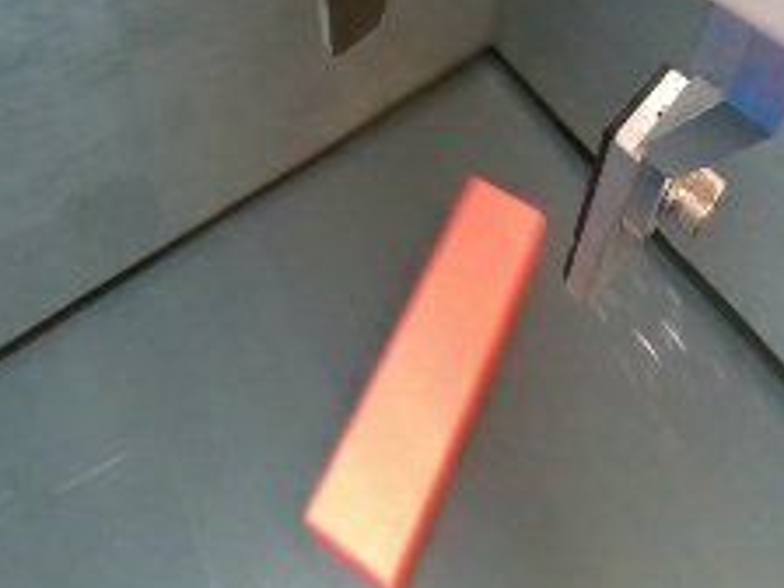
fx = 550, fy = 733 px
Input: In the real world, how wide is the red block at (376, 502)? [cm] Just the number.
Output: 4.2
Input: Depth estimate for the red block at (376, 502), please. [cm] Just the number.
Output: 21.1
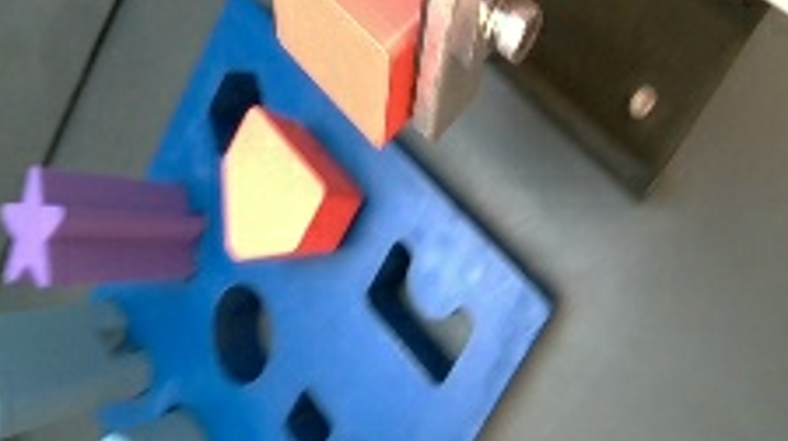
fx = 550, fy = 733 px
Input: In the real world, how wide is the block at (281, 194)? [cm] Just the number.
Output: 6.2
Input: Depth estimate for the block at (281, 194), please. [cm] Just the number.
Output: 25.5
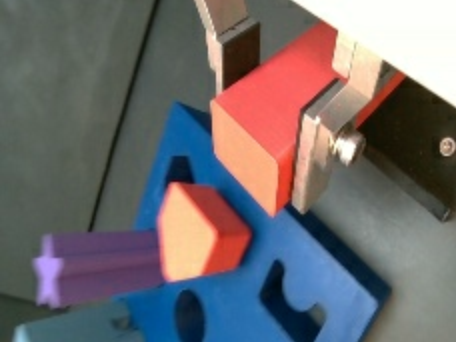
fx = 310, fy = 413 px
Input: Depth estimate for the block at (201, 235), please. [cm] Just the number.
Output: 21.6
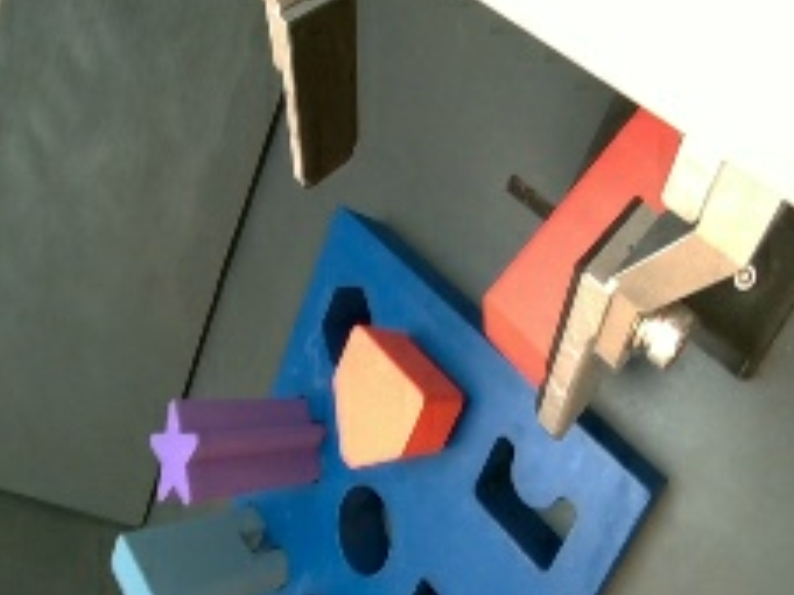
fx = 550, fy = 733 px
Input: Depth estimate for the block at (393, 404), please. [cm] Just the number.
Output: 27.3
